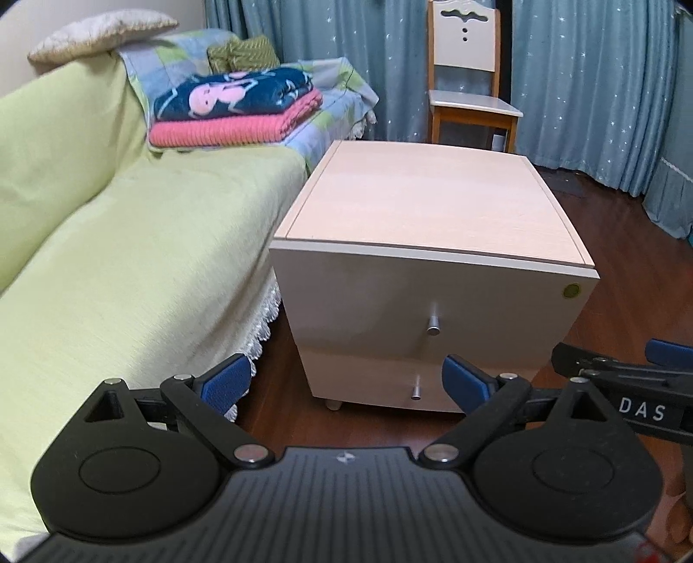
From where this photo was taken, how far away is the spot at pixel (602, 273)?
0.973 m
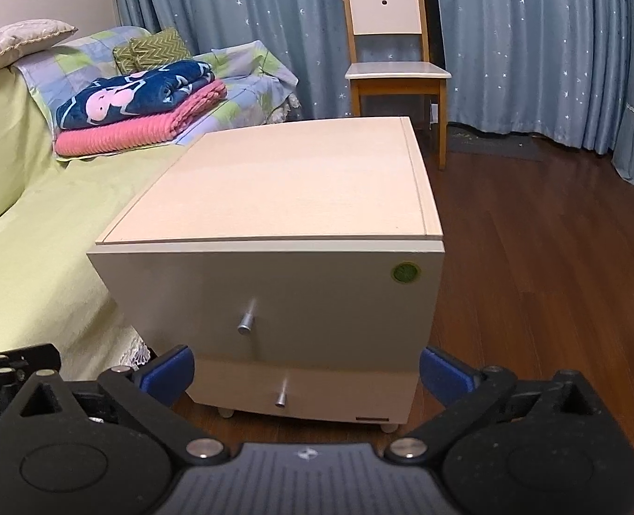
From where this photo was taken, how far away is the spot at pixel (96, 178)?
0.704 m
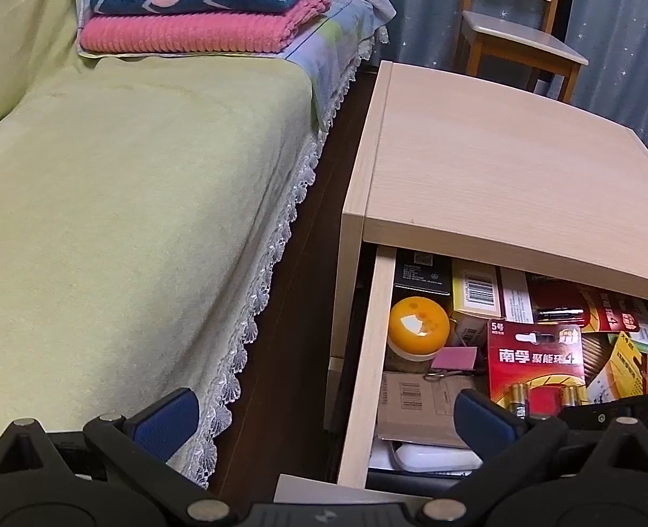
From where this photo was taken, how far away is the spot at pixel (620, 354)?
0.241 m
